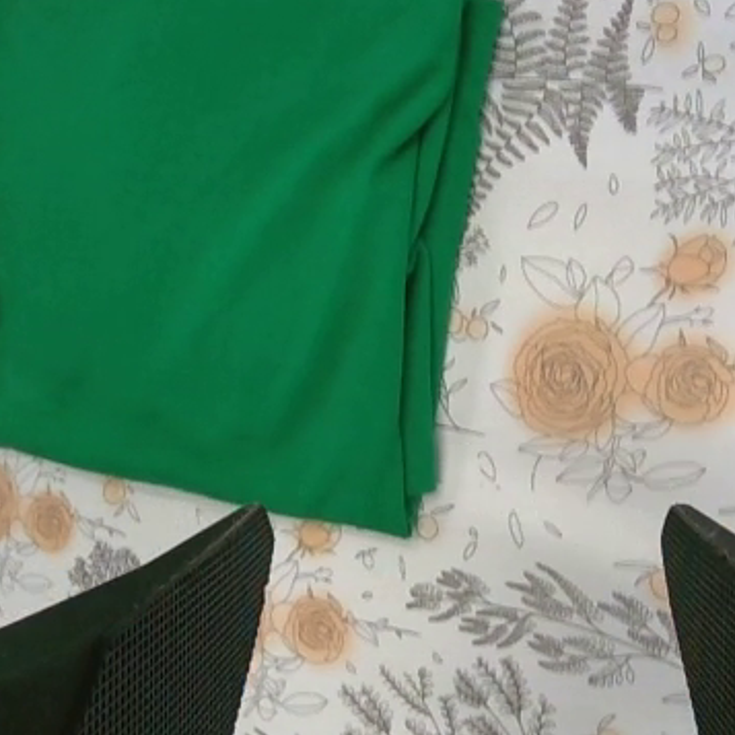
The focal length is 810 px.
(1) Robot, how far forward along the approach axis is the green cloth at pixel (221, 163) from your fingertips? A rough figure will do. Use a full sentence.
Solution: The gripper's remaining advance to be level with the green cloth at pixel (221, 163) is 20 centimetres.
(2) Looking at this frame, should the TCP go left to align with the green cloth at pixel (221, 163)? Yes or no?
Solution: yes
